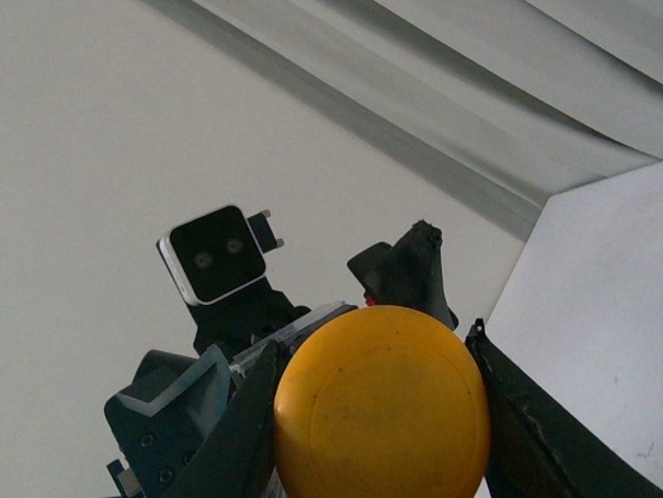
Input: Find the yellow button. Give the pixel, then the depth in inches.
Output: (379, 418), 3.1 inches
